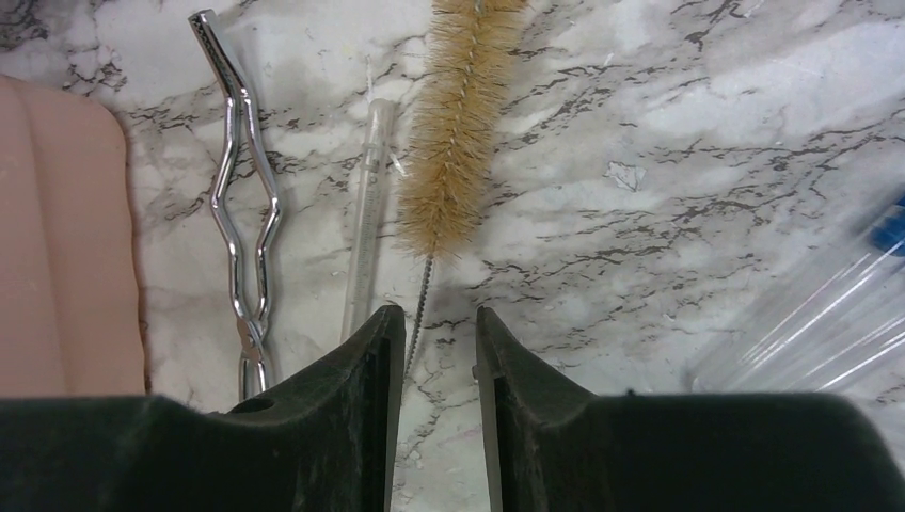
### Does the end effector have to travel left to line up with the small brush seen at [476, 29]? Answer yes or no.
No.

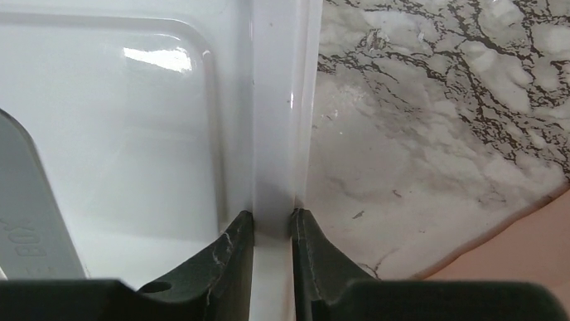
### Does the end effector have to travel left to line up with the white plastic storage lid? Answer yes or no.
Yes.

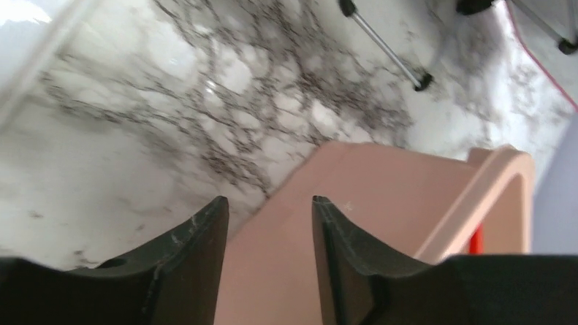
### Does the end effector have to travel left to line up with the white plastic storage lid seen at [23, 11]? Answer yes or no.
Yes.

